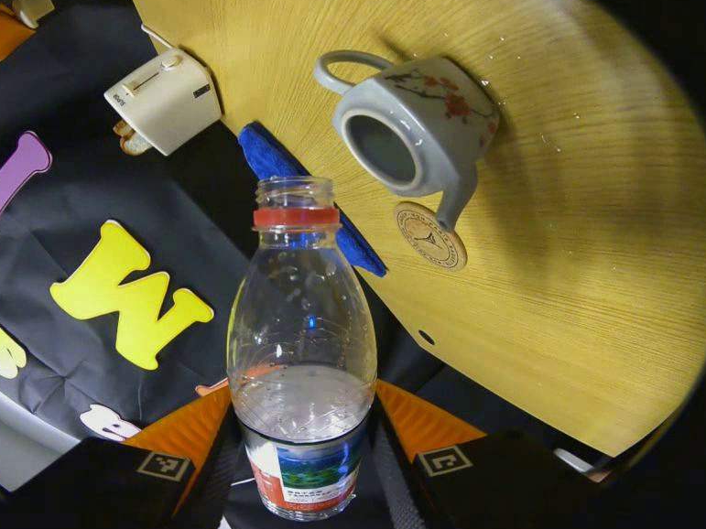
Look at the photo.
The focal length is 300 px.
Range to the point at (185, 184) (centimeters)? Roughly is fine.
51 centimeters
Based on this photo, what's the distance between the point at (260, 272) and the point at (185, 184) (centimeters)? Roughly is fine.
55 centimeters
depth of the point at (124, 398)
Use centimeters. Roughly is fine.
55 centimeters
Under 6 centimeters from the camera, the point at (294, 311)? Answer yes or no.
No
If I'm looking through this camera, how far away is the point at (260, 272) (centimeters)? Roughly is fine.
10 centimeters
